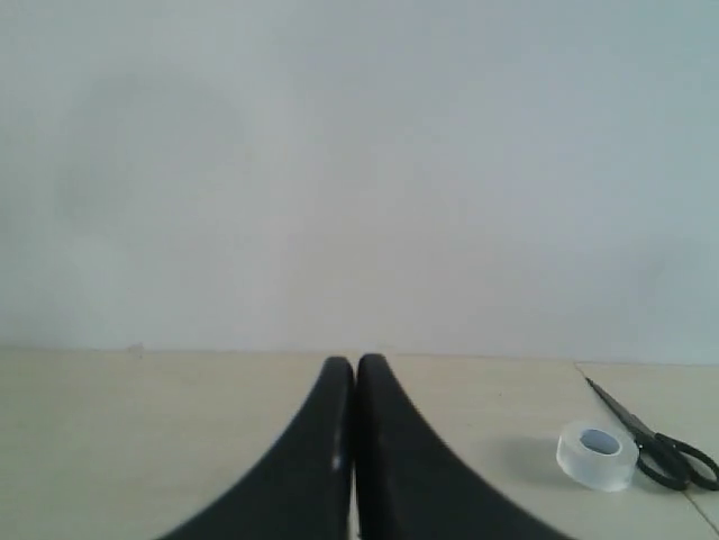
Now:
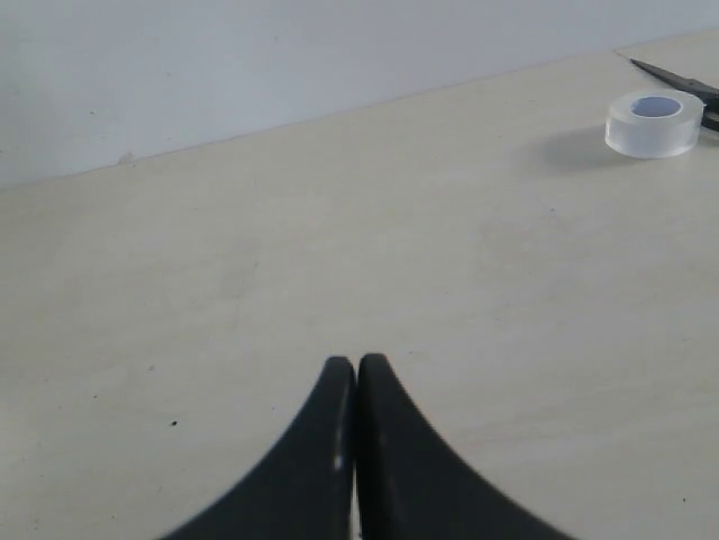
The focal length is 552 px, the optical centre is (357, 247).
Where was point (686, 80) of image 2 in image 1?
[629, 414]
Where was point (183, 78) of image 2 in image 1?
[213, 296]
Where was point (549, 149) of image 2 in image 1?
[509, 450]
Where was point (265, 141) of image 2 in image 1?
[265, 364]
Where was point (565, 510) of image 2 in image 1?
out of view
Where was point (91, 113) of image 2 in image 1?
[124, 304]
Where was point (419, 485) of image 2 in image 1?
on the gripper
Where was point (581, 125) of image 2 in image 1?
[538, 433]
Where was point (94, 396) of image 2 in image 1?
out of view
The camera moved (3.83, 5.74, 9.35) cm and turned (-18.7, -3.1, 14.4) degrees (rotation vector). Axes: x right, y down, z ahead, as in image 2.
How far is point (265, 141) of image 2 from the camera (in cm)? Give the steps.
In image 1: (265, 364)
Lens distortion: small
Without the rotation = (265, 364) rotated by (18.7, 3.1, -14.4) degrees = (306, 198)
Shift in y = 198 - 141 = 57 px
Pixels from centre = 198 - 247 = -49 px
Depth = (focal length * move down - pixels from centre * move ahead) / shift = (552 * 5.74 - (-49) * 9.35) / 57 = (3168.48 - (-458.15)) / 57 = 3626.63 / 57 = 63.6 cm
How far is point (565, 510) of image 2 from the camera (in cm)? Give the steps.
In image 1: out of view, so can't triangulate
Depth ≈ 24.9 cm
